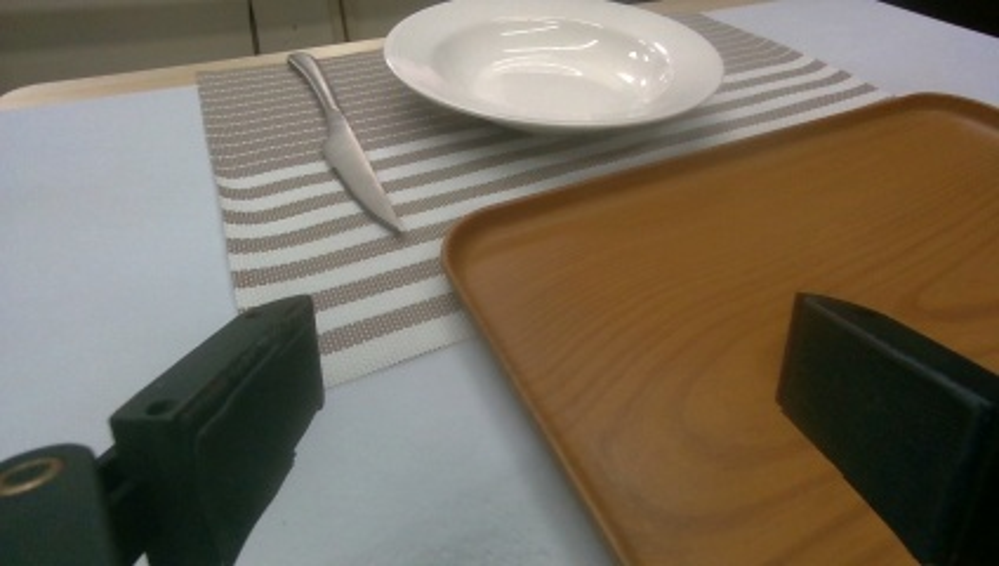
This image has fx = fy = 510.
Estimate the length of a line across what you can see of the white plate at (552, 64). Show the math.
True size: about 20.0 cm
Edge pixels: (392, 66), (722, 66)
Size in pixels = 722 - 392 = 330 px
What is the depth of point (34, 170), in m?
0.267
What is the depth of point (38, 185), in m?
0.259
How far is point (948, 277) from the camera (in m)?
0.229
